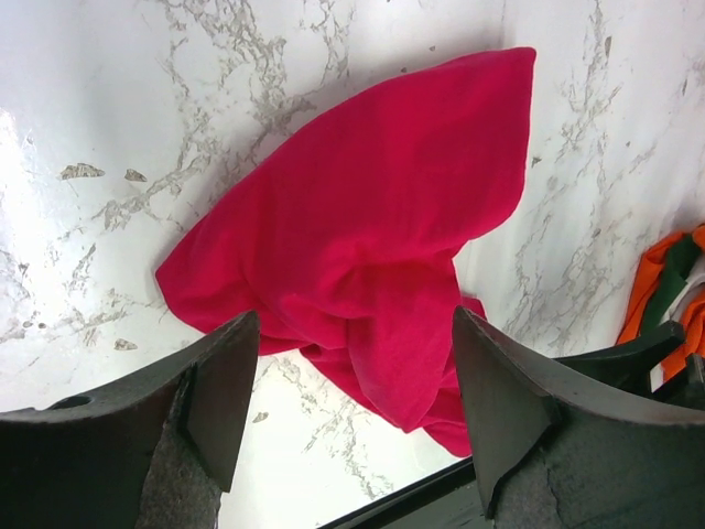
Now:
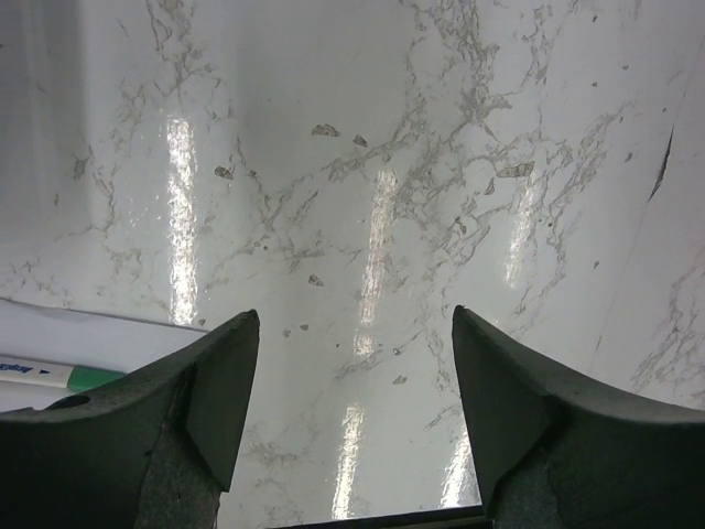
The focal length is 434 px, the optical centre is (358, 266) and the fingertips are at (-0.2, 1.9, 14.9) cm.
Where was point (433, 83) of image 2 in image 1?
[213, 93]
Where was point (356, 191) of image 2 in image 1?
[147, 235]
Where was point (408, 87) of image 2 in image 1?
[181, 102]
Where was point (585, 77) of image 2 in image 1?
[392, 64]
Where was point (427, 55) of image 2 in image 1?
[197, 60]
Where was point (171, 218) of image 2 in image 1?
out of view
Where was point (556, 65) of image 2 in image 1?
[357, 54]
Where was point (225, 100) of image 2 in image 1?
out of view
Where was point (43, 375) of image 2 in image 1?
out of view
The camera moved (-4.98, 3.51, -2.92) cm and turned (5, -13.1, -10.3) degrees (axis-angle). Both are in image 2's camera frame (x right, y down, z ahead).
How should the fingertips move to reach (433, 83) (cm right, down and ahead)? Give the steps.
Same point in image 1: (213, 93)
Lens distortion: small
Corrected for the turn = (213, 93) rotated by (-5, 13.1, 10.3) degrees = (347, 129)
Shift in x = 347 - 433 = -86 px
Pixels from centre = 347 - 358 = -11 px
Depth = (focal length * move right - pixels from centre * move ahead) / shift = (434 * (-4.98) - (-11) * (-2.92)) / (-86) = (-2161.32 - 32.12) / (-86) = -2193.44 / (-86) = 25.5 cm
Right of the camera = (x - centre x) * depth / focal length = (433 - 358) * 25.5 / 434 = 4.4 cm
Down from the camera = (y - centre y) * depth / focal length = (83 - 266) * 25.5 / 434 = -10.8 cm
From the fingertips = (right, down, depth) - fingertips = (4.4, -10.8, 25.5) - (-0.2, 1.9, 14.9) = (4.6, -12.7, 10.6) cm
Between the fingers? no
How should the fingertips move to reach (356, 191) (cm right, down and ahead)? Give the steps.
Same point in image 1: (147, 235)
Lens distortion: small
Corrected for the turn = (147, 235) rotated by (-5, 13.1, 10.3) degrees = (264, 248)
Shift in x = 264 - 356 = -92 px
Pixels from centre = 264 - 358 = -94 px
Depth = (focal length * move right - pixels from centre * move ahead) / shift = (434 * (-4.98) - (-94) * (-2.92)) / (-92) = (-2161.32 - 274.48) / (-92) = -2435.8 / (-92) = 26.5 cm
Right of the camera = (x - centre x) * depth / focal length = (356 - 358) * 26.5 / 434 = -0.1 cm
Down from the camera = (y - centre y) * depth / focal length = (191 - 266) * 26.5 / 434 = -4.6 cm
From the fingertips = (right, down, depth) - fingertips = (-0.1, -4.6, 26.5) - (-0.2, 1.9, 14.9) = (0.1, -6.5, 11.6) cm
Between the fingers? no
